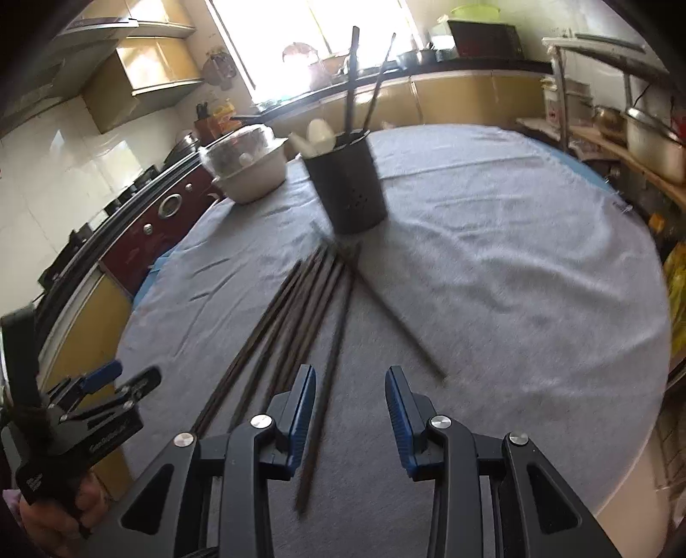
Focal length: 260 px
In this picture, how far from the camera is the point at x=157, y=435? About 19.3cm.
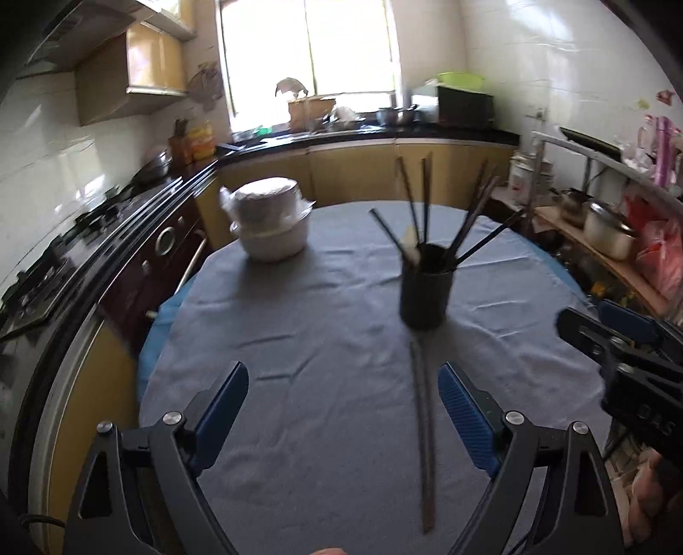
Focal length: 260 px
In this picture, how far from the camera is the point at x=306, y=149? About 106.4cm.
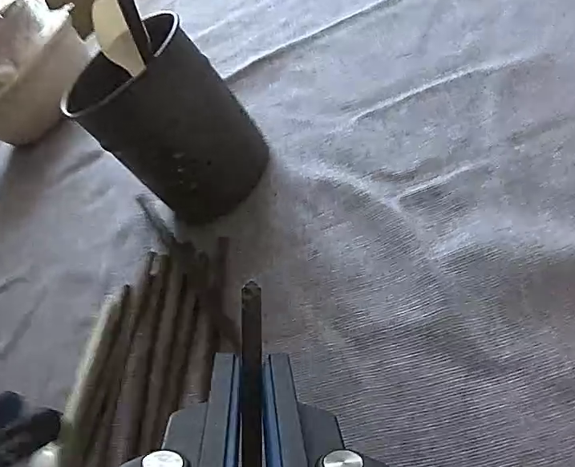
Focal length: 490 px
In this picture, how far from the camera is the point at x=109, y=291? About 30.0cm.
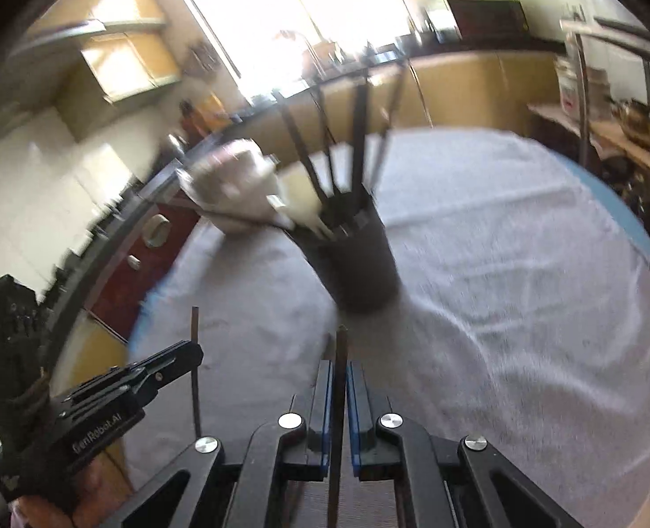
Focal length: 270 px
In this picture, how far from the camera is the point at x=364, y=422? About 7.6cm.
